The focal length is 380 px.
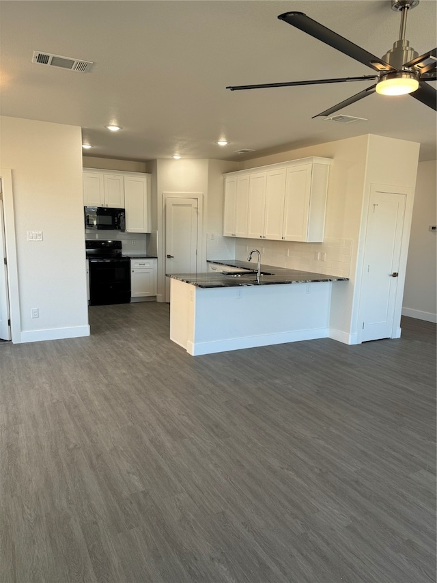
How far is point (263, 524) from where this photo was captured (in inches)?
79.7

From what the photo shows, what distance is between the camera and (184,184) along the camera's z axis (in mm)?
7348

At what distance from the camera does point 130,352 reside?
4.73 metres

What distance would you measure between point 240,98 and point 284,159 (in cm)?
288

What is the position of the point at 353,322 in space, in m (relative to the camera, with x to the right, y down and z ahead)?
(1.87, 0.43, 5.30)

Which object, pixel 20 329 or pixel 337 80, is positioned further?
pixel 20 329

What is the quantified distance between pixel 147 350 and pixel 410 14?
4018 millimetres

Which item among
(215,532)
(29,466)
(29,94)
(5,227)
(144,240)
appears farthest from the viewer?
(144,240)

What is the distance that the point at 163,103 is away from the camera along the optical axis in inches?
149

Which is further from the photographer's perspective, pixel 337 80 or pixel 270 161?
pixel 270 161

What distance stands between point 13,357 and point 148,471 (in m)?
2.78

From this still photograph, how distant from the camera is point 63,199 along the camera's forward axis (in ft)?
16.1

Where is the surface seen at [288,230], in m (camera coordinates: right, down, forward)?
(1.05, -0.91, 5.75)

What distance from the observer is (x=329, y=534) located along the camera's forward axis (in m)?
1.97

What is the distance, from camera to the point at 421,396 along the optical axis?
372 cm

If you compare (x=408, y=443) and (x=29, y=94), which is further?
(x=29, y=94)

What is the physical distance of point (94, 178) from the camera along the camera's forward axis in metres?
7.16

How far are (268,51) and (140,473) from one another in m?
2.90

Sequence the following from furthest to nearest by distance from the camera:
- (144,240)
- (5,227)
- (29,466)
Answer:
(144,240) > (5,227) > (29,466)

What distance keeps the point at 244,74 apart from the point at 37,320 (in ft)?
12.6

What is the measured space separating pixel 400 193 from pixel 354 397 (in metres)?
3.08

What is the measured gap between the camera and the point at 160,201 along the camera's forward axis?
24.2 ft

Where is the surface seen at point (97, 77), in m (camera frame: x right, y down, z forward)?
(-0.99, -1.75, 3.14)
